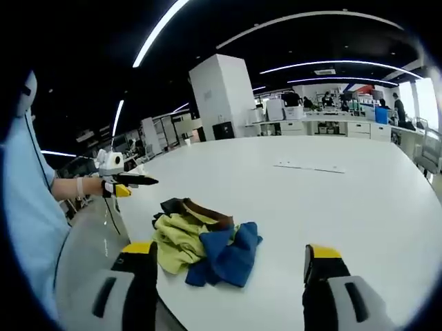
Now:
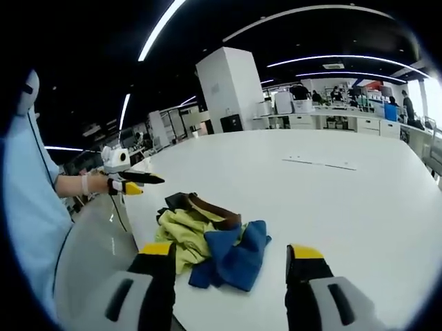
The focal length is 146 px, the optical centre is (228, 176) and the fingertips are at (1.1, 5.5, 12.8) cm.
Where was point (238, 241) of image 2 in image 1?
[231, 241]
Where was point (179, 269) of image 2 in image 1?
[175, 269]
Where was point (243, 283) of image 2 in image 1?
[237, 279]
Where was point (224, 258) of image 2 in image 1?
[218, 257]
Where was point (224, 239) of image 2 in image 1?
[217, 240]
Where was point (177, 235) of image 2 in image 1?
[173, 238]
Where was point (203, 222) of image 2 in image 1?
[197, 225]
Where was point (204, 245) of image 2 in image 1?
[199, 246]
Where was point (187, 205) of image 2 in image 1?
[182, 209]
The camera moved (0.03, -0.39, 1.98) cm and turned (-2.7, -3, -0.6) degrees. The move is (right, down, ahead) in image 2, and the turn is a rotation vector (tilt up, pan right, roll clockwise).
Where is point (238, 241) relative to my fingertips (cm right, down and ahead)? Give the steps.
Same point in image 1: (231, 241)
Lens distortion: small
With the camera's turn undone = (231, 241) rotated by (2.7, 3, 0.6) degrees = (238, 233)
Shift in y = 233 - 241 = -8 px, too small to triangulate
Depth by eye ≈ 24.0 cm
Right of the camera ≈ 1.8 cm
Down from the camera ≈ 11.6 cm
Offset = (right, down, depth) - fingertips = (1.8, 11.6, 24.0) - (1.1, 5.5, 12.8) = (0.7, 6.1, 11.2) cm
Between the fingers? no
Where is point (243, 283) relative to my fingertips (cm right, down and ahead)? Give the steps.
Same point in image 1: (237, 279)
Lens distortion: too large to triangulate
Depth by eye ≈ 16.4 cm
Right of the camera ≈ 2.1 cm
Down from the camera ≈ 15.0 cm
Offset = (right, down, depth) - fingertips = (2.1, 15.0, 16.4) - (1.1, 5.5, 12.8) = (1.0, 9.5, 3.6) cm
Between the fingers? no
